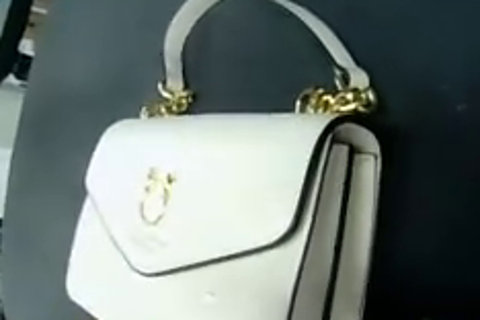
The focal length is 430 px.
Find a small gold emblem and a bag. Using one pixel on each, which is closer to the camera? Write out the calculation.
Small gold emblem: at (158, 191), depth: about 22.2 cm
Bag: at (226, 224), depth: about 18.1 cm
Comparison: 18.1 < 22.2
Closer: bag
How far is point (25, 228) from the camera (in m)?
0.575
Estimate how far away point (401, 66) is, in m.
0.198
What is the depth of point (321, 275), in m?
0.172
